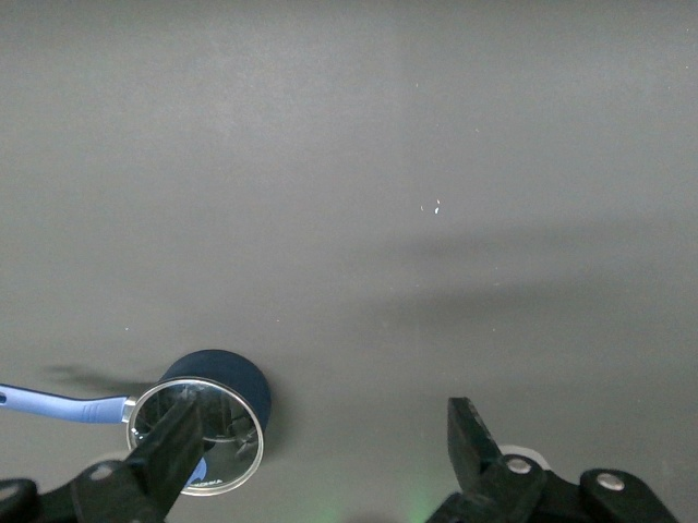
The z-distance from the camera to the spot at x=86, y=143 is 512mm.
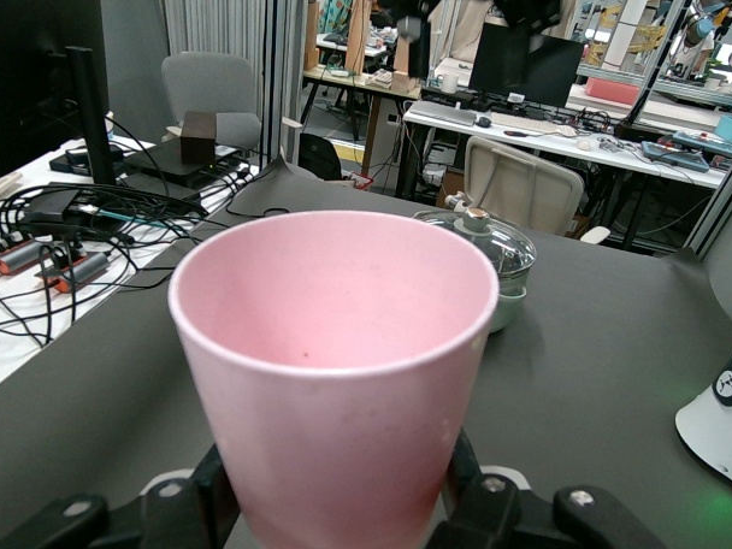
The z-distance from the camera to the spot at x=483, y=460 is 602mm.
